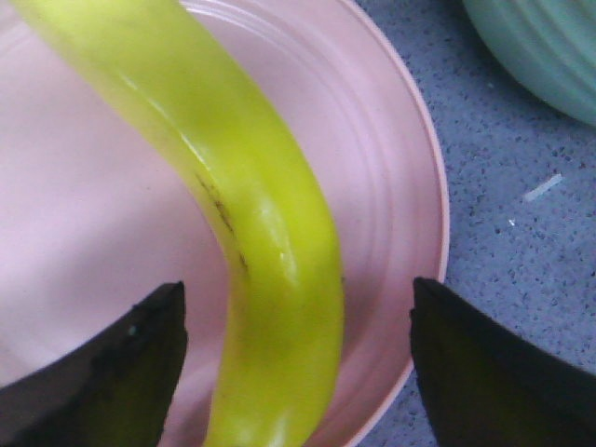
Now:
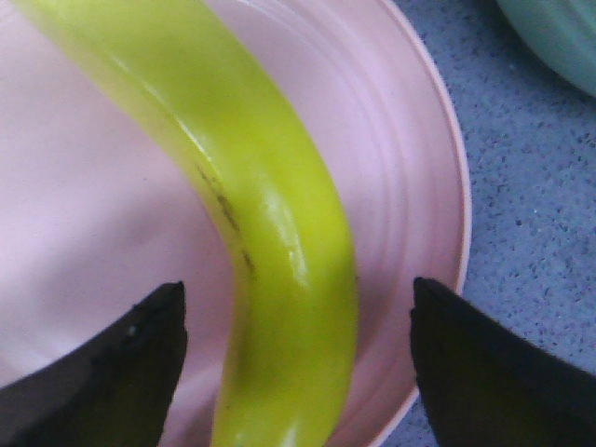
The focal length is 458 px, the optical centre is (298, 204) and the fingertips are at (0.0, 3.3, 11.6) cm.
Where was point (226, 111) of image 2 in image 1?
[223, 124]
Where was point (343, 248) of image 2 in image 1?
[330, 250]
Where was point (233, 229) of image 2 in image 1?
[229, 233]
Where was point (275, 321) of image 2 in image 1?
[267, 320]
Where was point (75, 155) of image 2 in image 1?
[84, 165]
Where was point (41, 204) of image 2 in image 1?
[51, 210]
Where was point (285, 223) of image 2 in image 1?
[277, 227]
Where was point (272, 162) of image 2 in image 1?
[265, 172]
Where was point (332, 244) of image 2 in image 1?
[320, 246]
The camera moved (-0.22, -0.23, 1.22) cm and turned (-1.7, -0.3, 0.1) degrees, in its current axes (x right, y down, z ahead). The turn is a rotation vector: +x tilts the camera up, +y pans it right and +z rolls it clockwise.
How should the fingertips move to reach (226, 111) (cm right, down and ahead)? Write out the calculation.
Match in image 1: (223, 124)
Lens distortion: small
With the camera's turn undone = (223, 124) rotated by (1.7, 0.3, -0.1) degrees = (225, 110)
Shift in x = 225 - 226 = -1 px, too small to triangulate
Depth by eye ~ 11.2 cm
Right of the camera = (x - centre x) * depth / focal length = (226 - 298) * 11.2 / 458 = -1.8 cm
Down from the camera = (y - centre y) * depth / focal length = (111 - 204) * 11.2 / 458 = -2.3 cm
From the fingertips = (right, down, depth) - fingertips = (-1.8, -2.3, 11.2) - (0.0, 3.3, 11.6) = (-1.8, -5.6, -0.4) cm
Between the fingers? no
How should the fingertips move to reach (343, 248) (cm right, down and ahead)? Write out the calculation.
Match in image 1: (330, 250)
Lens distortion: small
With the camera's turn undone = (330, 250) rotated by (1.7, 0.3, -0.1) degrees = (332, 236)
Shift in y = 236 - 248 = -12 px
Pixels from centre = 236 - 204 = 32 px
Depth = (focal length * move down - pixels from centre * move ahead) / shift = (458 * (-0.23) - 32 * 1.22) / (-12) = (-105.34 - 39.04) / (-12) = -144.38 / (-12) = 12.0 cm
Right of the camera = (x - centre x) * depth / focal length = (343 - 298) * 12.0 / 458 = 1.2 cm
Down from the camera = (y - centre y) * depth / focal length = (248 - 204) * 12.0 / 458 = 1.2 cm
From the fingertips = (right, down, depth) - fingertips = (1.2, 1.2, 12.0) - (0.0, 3.3, 11.6) = (1.2, -2.1, 0.4) cm
Between the fingers? no
